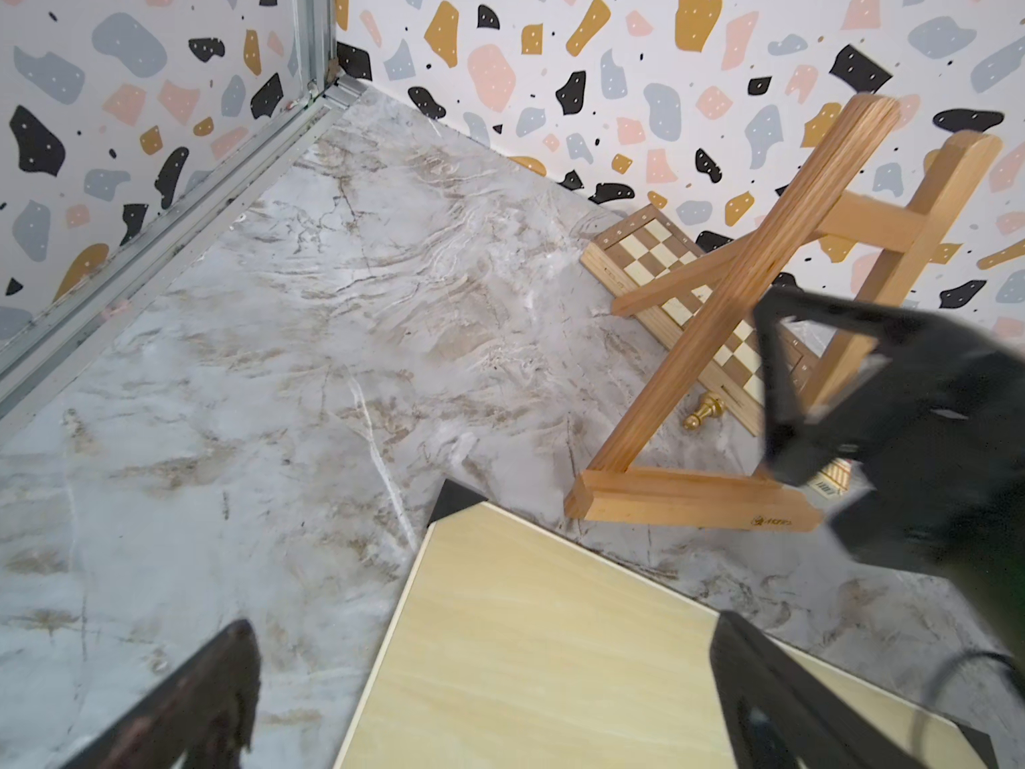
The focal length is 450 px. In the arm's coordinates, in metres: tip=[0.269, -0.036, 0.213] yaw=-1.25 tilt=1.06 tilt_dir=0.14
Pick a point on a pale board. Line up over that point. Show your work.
Pale board: pixel (547, 660)
Going straight down, the gripper lands at: (381, 670)
Gap right in the picture ≈ 0.103 m
Gap up in the picture ≈ 0.006 m
Picture right, in the arm's axes = (cos(yaw), sin(yaw)) = (cos(-1.25), sin(-1.25)) = (0.315, -0.949)
Picture up, in the arm's axes = (-sin(yaw), cos(yaw)) = (0.949, 0.315)
Move = gap right * picture right + gap up * picture up = 0.103 * (0.315, -0.949) + 0.006 * (0.949, 0.315) = (0.038, -0.096) m
Goal = tip + move = (0.269, -0.036) + (0.038, -0.096) = (0.307, -0.132) m
Distance to move = sqrt(0.038^2 + (-0.096)^2) = 0.103 m
Lined up already (within 0.02 m)? 0.103 >= 0.02, so no
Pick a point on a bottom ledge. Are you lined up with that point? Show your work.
Bottom ledge: pixel (688, 499)
Going straight down, the gripper lands at: (381, 670)
Gap right in the picture ≈ 0.187 m
Gap up in the picture ≈ 0.093 m
Picture right, in the arm's axes = (cos(yaw), sin(yaw)) = (cos(-1.25), sin(-1.25)) = (0.315, -0.949)
Picture up, in the arm's axes = (-sin(yaw), cos(yaw)) = (0.949, 0.315)
Move = gap right * picture right + gap up * picture up = 0.187 * (0.315, -0.949) + 0.093 * (0.949, 0.315) = (0.147, -0.148) m
Goal = tip + move = (0.269, -0.036) + (0.147, -0.148) = (0.416, -0.184) m
Distance to move = sqrt(0.147^2 + (-0.148)^2) = 0.209 m
Lined up (within 0.02 m)? 0.209 >= 0.02, so no
